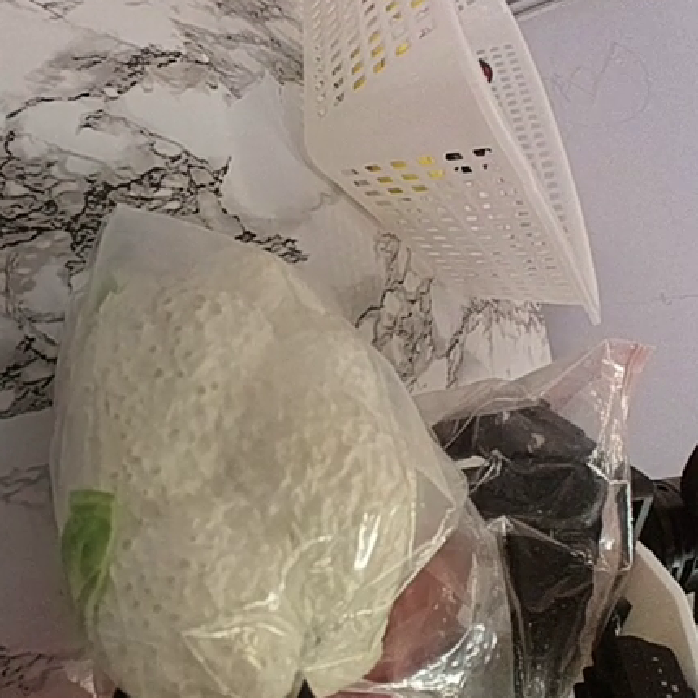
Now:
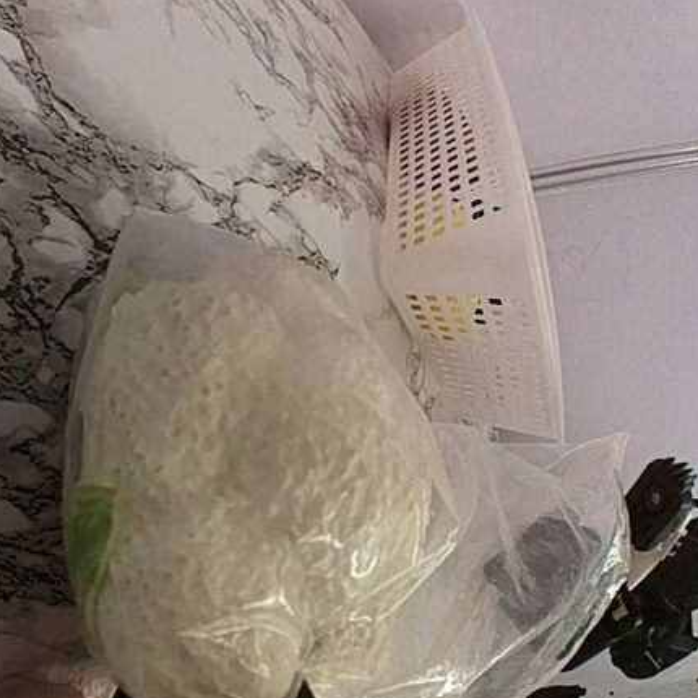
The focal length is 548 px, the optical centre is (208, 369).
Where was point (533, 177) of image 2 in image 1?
[511, 1]
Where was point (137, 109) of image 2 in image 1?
out of view
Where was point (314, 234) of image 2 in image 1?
[172, 133]
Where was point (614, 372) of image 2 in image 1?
[653, 202]
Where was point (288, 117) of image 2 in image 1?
[108, 1]
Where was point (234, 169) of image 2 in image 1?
[7, 98]
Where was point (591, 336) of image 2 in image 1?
[620, 165]
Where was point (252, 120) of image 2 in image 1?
[38, 24]
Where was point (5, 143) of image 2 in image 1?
out of view
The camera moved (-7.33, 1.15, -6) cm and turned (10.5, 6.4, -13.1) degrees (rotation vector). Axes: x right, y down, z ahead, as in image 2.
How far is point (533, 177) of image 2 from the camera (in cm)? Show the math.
Match in image 1: (511, 1)
Lens distortion: too large to triangulate
Depth by eye ≈ 74.9 cm
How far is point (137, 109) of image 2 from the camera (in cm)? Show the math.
Match in image 1: out of view, so can't triangulate
Depth by eye ≈ 17.2 cm
